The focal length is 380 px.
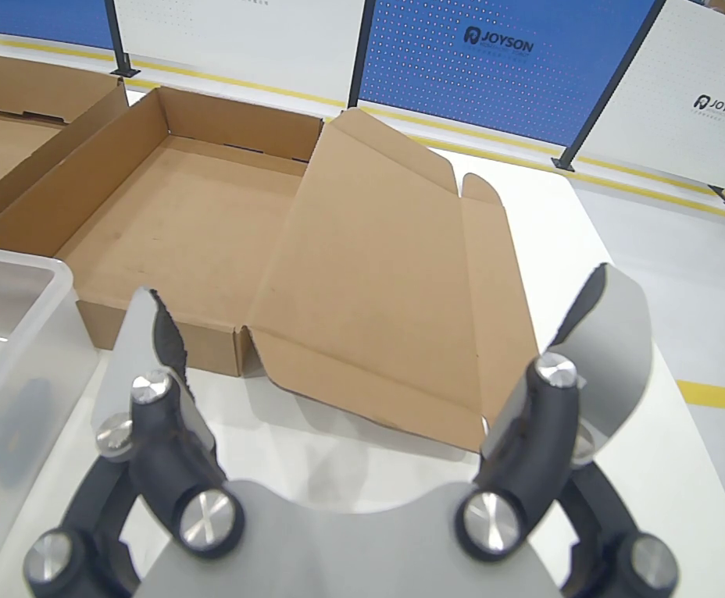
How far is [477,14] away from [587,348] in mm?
2427

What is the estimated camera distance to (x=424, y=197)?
0.451 meters

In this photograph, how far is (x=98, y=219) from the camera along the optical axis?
36.4cm

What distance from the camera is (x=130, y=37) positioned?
208.6cm

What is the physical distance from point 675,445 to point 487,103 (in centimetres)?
238.1

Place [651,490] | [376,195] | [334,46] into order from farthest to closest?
[334,46], [376,195], [651,490]

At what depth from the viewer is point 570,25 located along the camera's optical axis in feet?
6.094

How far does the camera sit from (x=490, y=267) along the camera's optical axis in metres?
0.427

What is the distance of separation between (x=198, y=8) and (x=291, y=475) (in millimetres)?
2612

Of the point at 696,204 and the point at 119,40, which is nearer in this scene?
the point at 119,40

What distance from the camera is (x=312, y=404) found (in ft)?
0.976

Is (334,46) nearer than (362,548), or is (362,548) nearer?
(362,548)

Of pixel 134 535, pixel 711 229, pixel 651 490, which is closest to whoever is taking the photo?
pixel 134 535

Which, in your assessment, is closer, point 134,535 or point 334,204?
point 134,535

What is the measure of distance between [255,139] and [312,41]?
2.041 meters

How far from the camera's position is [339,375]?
0.841 ft

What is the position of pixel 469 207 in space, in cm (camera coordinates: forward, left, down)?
(49.1, -14.3, -12.2)

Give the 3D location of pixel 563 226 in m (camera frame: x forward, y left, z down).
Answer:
(0.516, -0.281, -0.102)

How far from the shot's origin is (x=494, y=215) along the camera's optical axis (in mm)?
490

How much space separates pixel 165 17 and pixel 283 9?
0.731m

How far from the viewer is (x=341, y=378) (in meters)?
0.254

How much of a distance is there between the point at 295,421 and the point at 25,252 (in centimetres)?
27.1

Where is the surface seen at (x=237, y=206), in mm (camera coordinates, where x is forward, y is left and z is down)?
(413, 141, -105)
